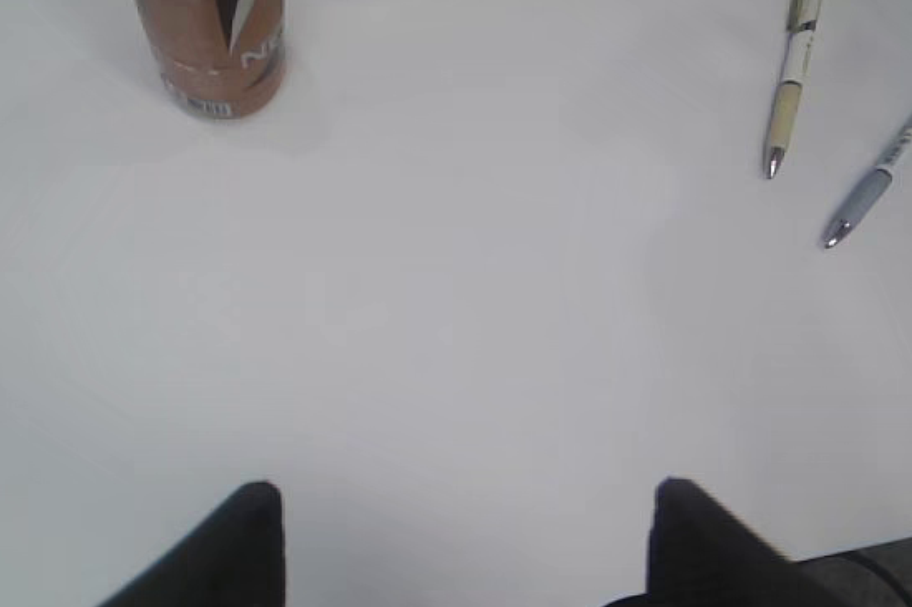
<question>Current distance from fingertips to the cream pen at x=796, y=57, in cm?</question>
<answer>42.1</answer>
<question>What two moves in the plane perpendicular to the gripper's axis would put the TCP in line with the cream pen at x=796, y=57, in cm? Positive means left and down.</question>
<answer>[-18.4, -4.8]</answer>
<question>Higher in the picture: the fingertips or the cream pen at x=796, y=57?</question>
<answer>the cream pen at x=796, y=57</answer>
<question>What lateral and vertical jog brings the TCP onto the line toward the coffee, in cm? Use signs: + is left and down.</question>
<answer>[+9.4, -6.3]</answer>
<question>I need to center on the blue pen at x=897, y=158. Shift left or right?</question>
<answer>right</answer>
